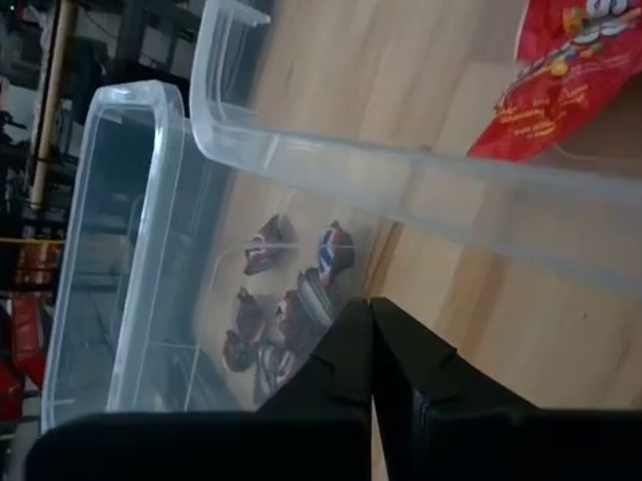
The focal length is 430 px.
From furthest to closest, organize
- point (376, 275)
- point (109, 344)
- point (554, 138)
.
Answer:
point (109, 344) > point (376, 275) > point (554, 138)

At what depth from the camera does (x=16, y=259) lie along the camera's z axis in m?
2.818

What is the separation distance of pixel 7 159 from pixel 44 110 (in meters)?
0.542

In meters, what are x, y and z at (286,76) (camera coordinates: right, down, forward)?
(-0.030, -0.145, 0.385)

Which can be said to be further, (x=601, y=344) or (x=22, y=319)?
(x=22, y=319)

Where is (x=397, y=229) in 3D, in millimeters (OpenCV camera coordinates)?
(47, -7, 264)

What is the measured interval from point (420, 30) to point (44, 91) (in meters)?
2.487

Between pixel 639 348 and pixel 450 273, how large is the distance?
0.090 meters

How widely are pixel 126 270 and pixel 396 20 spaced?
269mm

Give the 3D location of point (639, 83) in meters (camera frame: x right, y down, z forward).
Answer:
(0.128, -0.063, 0.172)

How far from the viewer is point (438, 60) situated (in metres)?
0.254

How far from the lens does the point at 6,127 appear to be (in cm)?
275.0

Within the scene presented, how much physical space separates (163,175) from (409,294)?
151 millimetres

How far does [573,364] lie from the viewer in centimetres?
18.0

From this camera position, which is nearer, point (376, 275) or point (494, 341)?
point (494, 341)

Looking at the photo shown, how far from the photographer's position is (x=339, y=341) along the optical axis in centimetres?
7.9

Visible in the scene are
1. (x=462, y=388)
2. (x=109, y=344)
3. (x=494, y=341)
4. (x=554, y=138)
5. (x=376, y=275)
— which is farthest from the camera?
(x=109, y=344)

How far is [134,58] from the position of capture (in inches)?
90.46

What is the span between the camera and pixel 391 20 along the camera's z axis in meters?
0.289

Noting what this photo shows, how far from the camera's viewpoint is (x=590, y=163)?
0.183 metres

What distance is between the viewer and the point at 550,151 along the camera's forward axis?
198 mm

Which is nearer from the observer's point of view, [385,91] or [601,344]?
[601,344]

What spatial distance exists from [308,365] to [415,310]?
187 millimetres
